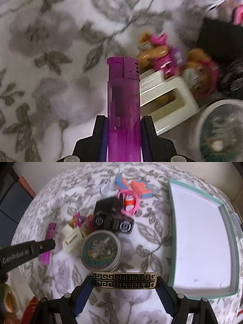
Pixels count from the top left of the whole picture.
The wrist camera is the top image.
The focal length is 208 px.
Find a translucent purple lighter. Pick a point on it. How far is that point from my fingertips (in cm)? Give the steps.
Where the fingertips would meet: pixel (121, 122), depth ≈ 13.1 cm
Translucent purple lighter: pixel (123, 117), depth ≈ 11.6 cm
Ahead = object depth - fingertip depth = 11.6 - 13.1 = -1.5 cm
Right of the fingertips ≈ 0.1 cm
Down from the fingertips ≈ -0.7 cm
Straight-line distance = √(ahead² + right² + down²) = √((-1.5)² + 0.1² + (-0.7)²) = 1.7 cm
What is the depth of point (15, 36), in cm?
20.4
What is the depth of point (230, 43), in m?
0.18
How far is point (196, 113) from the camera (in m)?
0.16
